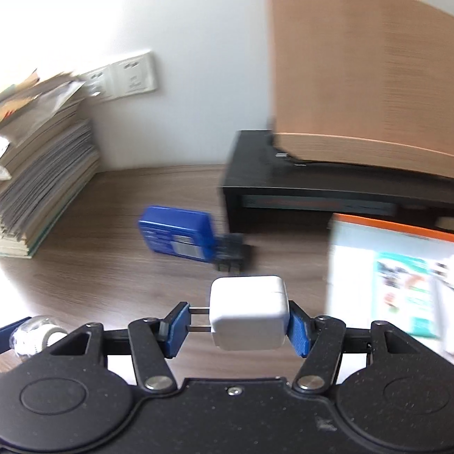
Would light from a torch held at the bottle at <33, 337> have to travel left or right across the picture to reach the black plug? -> right
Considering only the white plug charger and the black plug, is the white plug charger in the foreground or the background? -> the foreground
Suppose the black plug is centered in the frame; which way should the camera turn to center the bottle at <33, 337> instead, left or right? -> left
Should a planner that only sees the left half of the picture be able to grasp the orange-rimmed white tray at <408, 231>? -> no
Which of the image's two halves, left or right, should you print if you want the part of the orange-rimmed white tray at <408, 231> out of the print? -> left
